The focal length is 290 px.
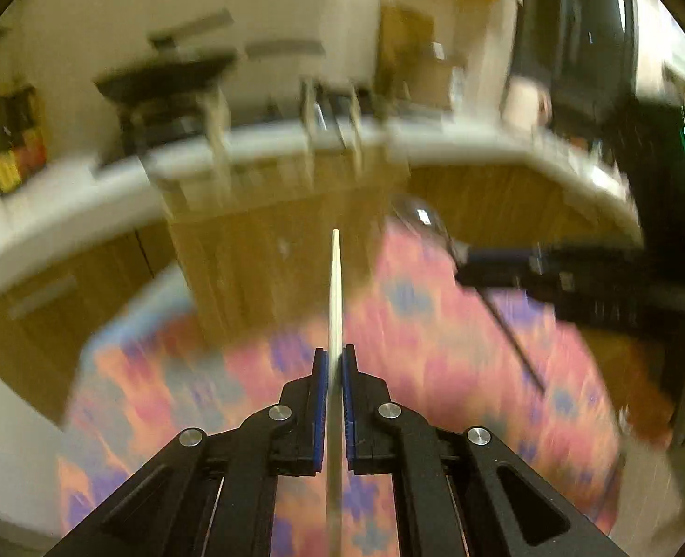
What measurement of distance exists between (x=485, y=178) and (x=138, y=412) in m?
0.92

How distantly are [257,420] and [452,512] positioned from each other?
0.06m

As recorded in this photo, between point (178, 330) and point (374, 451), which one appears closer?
point (374, 451)

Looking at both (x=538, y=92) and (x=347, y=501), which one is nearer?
(x=347, y=501)

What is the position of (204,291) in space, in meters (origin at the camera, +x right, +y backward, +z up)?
(-0.098, -0.186, -0.008)

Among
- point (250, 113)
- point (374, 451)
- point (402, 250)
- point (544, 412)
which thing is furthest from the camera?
point (250, 113)

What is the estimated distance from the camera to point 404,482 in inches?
2.07

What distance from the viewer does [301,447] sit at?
0.220 feet

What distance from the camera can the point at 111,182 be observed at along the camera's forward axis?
9.44 inches

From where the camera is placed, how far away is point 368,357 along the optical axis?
245 millimetres

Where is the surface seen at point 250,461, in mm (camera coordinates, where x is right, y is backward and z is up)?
(-22, -57, -45)

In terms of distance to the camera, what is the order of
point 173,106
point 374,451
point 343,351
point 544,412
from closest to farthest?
point 374,451
point 343,351
point 544,412
point 173,106

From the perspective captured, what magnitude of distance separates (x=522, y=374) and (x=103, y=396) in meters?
0.40

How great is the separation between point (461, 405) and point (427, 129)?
1.691ft

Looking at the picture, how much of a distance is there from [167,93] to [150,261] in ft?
1.06

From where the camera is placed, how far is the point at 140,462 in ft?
0.46

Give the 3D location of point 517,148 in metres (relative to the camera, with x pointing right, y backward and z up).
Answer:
(0.565, -0.730, 0.422)

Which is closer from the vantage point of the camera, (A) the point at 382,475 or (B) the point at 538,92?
(A) the point at 382,475

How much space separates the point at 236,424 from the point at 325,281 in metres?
0.14

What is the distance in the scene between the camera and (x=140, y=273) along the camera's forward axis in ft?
1.07

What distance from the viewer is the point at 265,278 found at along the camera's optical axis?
209mm

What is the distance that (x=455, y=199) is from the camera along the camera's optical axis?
28.24 inches

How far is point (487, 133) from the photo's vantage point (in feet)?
2.23
